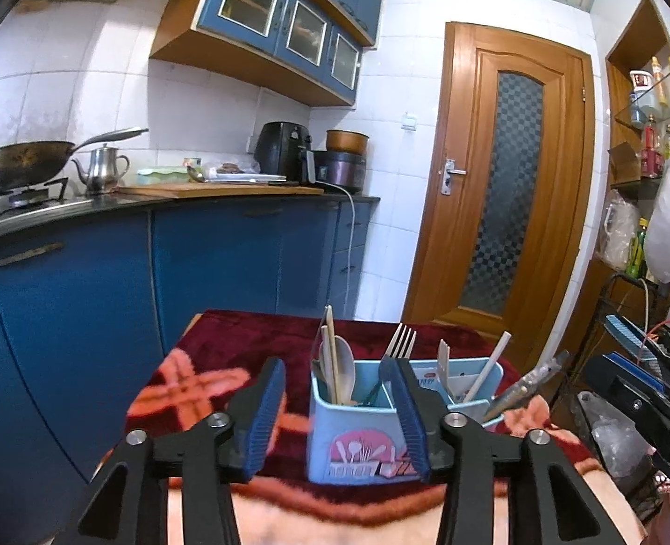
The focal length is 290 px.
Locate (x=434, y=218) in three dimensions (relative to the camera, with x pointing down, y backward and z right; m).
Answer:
(-0.268, -1.343, 0.487)

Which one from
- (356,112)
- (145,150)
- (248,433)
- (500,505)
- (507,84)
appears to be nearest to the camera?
(248,433)

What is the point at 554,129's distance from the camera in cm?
98.8

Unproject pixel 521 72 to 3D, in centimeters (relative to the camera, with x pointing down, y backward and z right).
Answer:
(-103.1, -96.1, 92.2)

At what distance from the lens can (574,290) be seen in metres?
1.101

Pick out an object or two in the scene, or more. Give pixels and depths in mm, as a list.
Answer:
- spoon (346, 359): 229 mm
- dark red patterned blanket (216, 386): 315 mm
- pale plastic fork (442, 359): 236 mm
- light-blue utensil box (346, 441): 195 mm

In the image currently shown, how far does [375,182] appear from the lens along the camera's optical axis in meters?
1.543

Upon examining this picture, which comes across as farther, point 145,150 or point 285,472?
point 145,150

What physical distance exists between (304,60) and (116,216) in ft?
3.351

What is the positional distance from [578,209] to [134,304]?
176.6cm

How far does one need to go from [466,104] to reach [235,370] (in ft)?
4.777

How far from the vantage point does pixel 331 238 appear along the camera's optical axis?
1.251 m

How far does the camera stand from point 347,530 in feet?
0.542

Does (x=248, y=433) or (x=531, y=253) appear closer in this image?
(x=248, y=433)

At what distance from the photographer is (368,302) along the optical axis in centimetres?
172.4

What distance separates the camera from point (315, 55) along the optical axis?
3.435 ft

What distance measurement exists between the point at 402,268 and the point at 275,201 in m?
0.932

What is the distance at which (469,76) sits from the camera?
3.550ft
